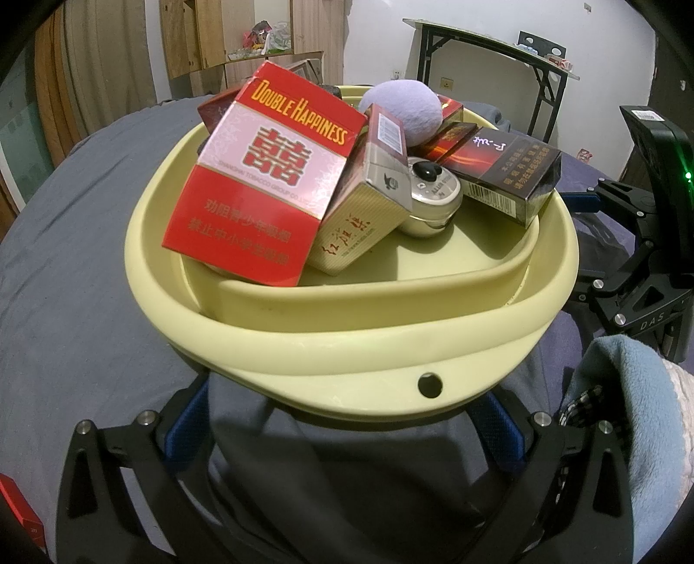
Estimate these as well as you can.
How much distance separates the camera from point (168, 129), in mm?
around 264 millimeters
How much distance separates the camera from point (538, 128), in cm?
around 122.9 centimeters
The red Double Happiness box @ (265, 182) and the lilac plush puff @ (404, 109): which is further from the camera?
the lilac plush puff
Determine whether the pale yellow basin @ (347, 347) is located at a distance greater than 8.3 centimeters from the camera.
no
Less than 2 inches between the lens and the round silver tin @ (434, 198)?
no
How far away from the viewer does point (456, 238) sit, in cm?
around 13.7 centimeters
